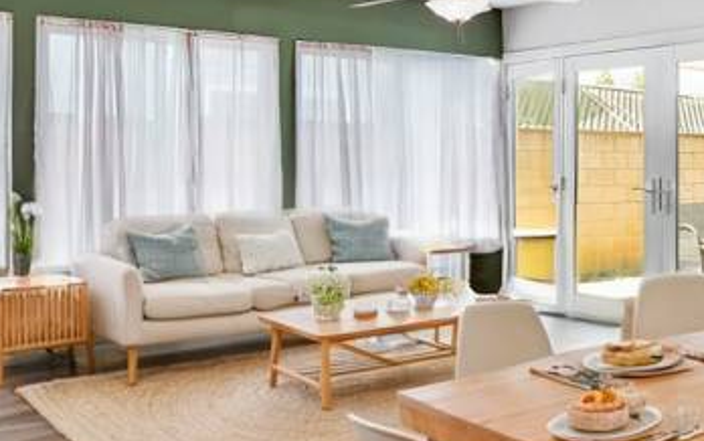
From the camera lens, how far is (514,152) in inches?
312

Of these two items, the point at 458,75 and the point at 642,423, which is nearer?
the point at 642,423

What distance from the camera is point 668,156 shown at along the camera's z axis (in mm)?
6461

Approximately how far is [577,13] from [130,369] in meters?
4.22

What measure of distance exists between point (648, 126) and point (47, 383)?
13.9 ft

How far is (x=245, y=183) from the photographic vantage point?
687 cm

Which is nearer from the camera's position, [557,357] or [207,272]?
[557,357]

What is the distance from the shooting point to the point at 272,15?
7.02m

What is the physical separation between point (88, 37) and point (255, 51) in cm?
114

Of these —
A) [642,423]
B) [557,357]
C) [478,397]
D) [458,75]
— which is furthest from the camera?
[458,75]

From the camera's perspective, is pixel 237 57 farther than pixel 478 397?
Yes

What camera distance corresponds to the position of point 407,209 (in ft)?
24.7

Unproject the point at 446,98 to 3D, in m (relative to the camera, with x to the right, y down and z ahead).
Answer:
(0.78, -1.01, 7.69)

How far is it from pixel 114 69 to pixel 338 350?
2.34m

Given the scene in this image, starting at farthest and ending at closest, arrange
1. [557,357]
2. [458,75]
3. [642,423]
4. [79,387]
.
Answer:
1. [458,75]
2. [79,387]
3. [557,357]
4. [642,423]

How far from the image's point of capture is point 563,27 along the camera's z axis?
734 cm

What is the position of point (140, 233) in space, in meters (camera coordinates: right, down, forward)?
(-1.27, 0.08, 6.14)

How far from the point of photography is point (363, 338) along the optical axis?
5038mm

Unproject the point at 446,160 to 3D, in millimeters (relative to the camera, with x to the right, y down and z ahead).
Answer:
(780, -491, 7705)

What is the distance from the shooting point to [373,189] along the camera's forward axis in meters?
7.39

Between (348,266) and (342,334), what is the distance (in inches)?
71.9

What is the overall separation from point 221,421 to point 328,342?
0.61m

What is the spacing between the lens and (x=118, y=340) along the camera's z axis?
18.1 ft
